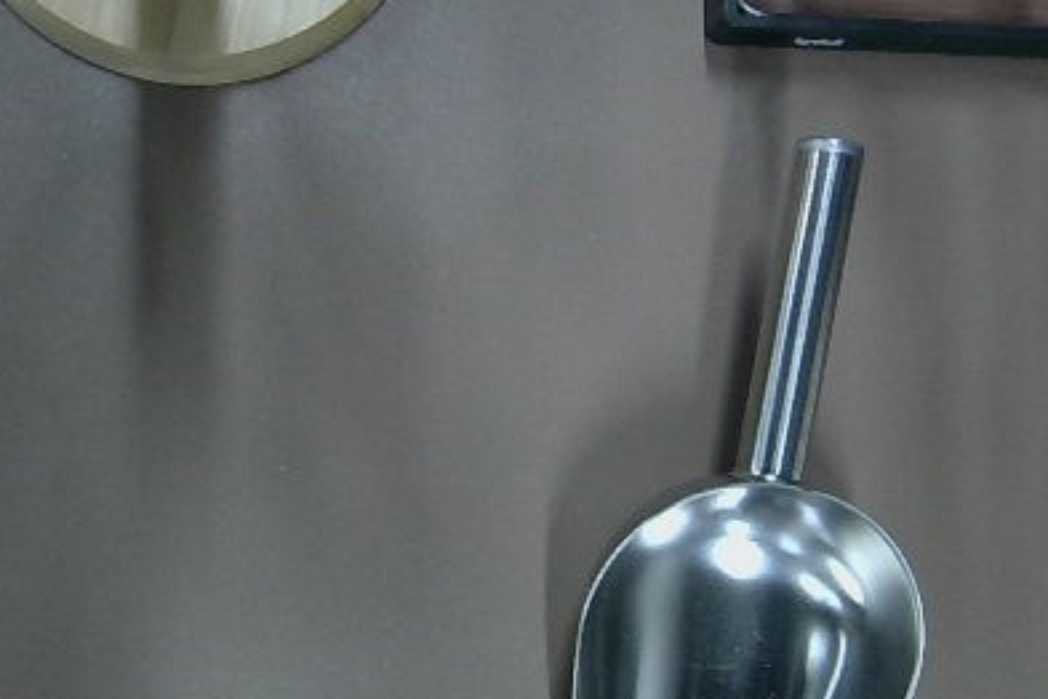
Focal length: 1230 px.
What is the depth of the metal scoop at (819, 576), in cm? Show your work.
Physical span ≈ 7.9 cm
Edges: (658, 512), (921, 617)
Span in the image = √((921 - 658)² + (617 - 512)²) = 283 px
Distance from the camera = focal length × physical span / span in the image = 1230 × 7.9 / 283 = 34.3 cm
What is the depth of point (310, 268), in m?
0.37
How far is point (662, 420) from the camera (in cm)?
38.1
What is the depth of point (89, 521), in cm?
36.4
